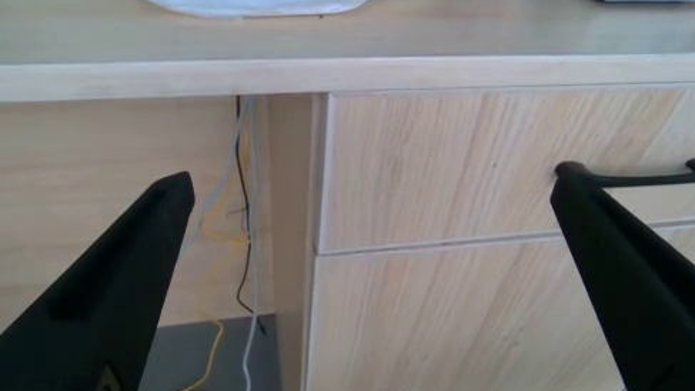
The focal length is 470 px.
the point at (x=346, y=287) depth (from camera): 39.0 cm
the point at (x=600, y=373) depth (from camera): 60.7 cm
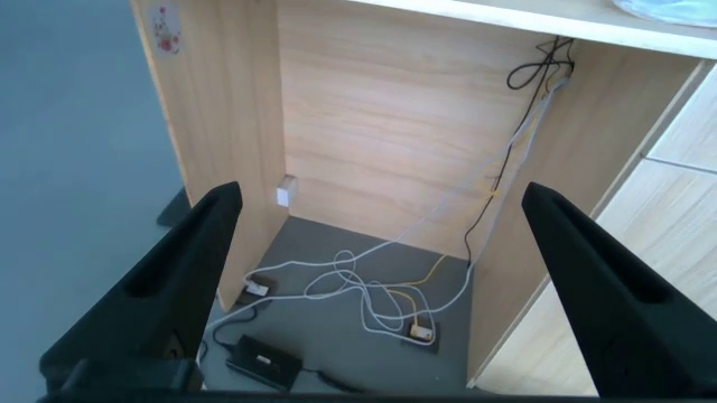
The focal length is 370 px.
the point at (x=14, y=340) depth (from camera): 105.9 cm
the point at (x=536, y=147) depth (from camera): 96.2 cm
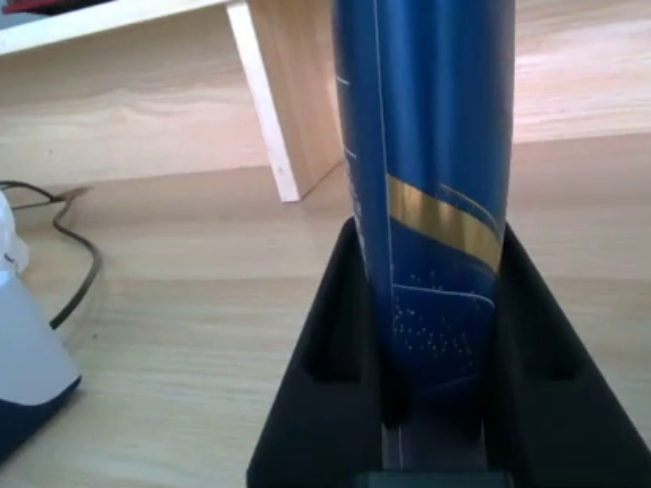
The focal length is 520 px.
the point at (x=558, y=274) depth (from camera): 25.5 cm
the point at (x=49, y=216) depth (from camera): 59.2 cm
